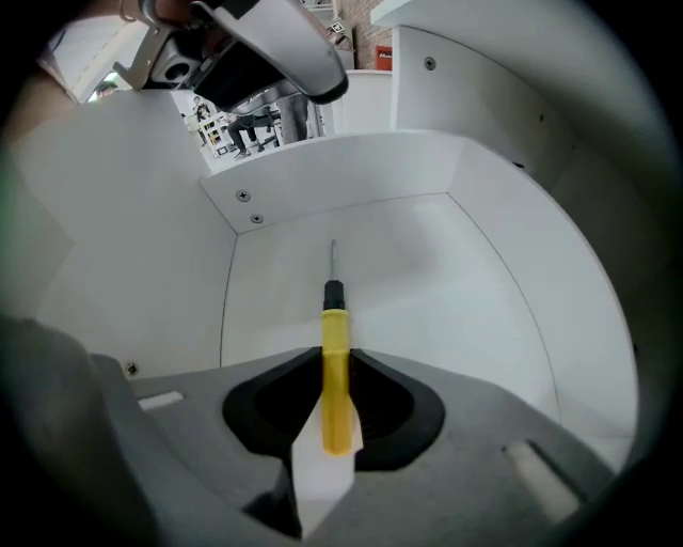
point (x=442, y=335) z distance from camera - 11 centimetres
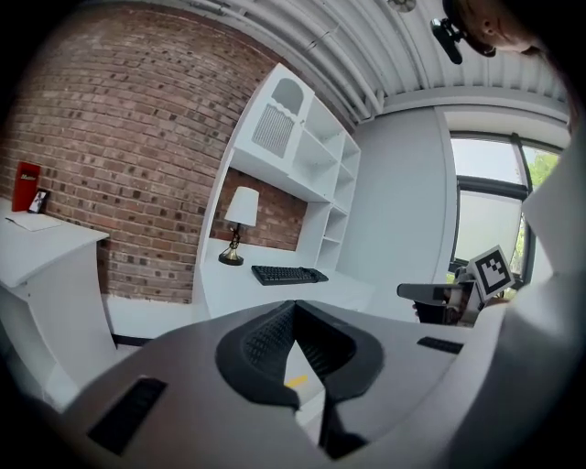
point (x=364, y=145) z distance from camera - 140 centimetres
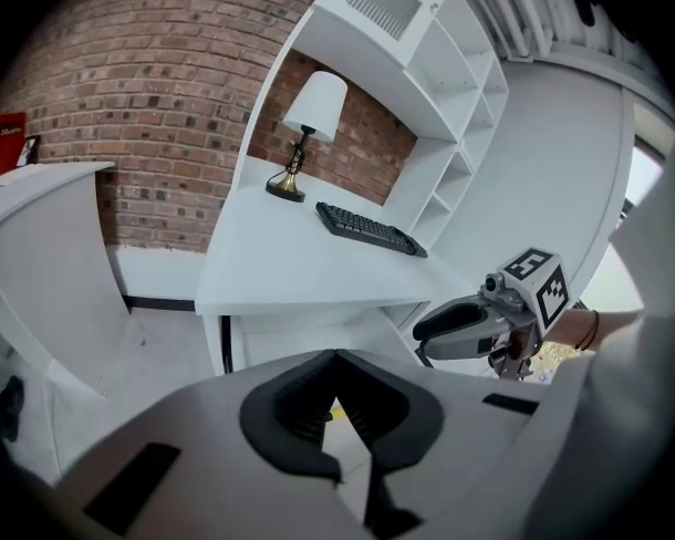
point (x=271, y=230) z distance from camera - 25 centimetres
